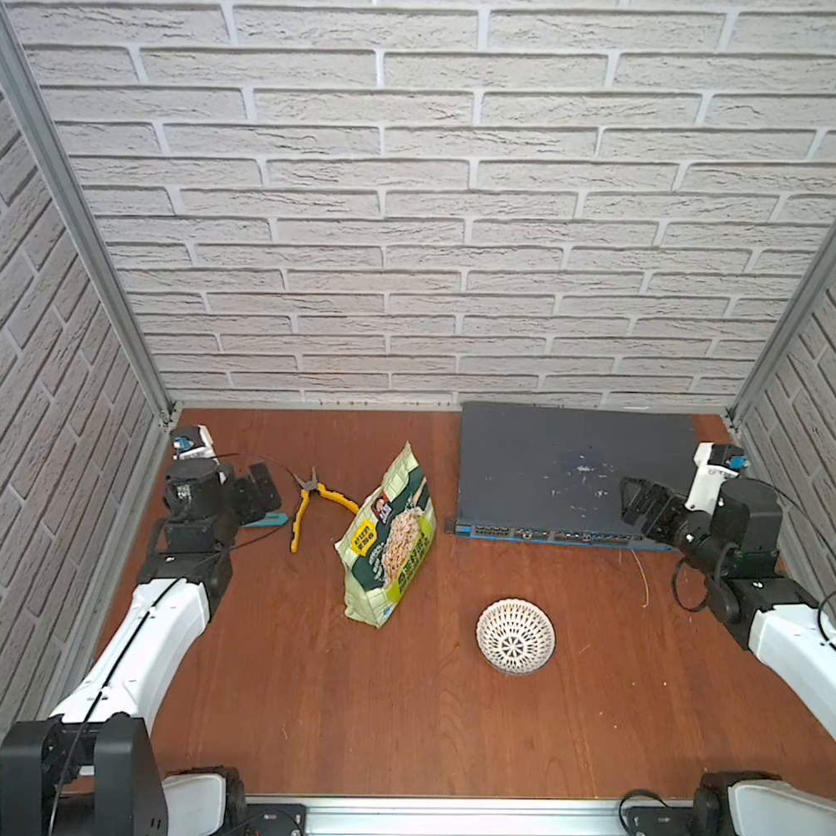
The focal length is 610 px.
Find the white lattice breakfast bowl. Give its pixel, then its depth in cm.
(515, 636), 91.5 cm
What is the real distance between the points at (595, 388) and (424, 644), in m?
0.64
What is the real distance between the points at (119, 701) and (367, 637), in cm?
50.6
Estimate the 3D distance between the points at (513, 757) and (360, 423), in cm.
67.3
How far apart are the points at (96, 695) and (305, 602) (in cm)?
51.0
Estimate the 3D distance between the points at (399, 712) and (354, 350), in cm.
65.7
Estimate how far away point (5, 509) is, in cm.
79.4
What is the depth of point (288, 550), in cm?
100.7
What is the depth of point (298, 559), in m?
1.01
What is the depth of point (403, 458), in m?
0.89
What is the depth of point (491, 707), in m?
0.86
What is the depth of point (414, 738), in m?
0.83
